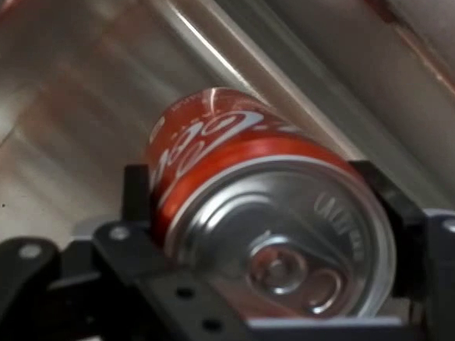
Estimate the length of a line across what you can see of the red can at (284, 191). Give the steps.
Physical span ≈ 4.2 cm
Opposite edges: (224, 280), (318, 142)
Span in the image = sqrt((318 - 224)^2 + (280 - 142)^2) = 167 px
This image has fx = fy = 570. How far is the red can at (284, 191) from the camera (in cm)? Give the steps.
Distance = focal length * physical span / span in the image = 570 * 4.2 / 167 = 14.3 cm
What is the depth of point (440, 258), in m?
0.106
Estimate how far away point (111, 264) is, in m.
0.112
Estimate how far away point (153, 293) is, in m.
0.095
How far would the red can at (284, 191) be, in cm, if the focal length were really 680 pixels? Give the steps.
Distance = focal length * physical span / span in the image = 680 * 4.2 / 167 = 17.1 cm
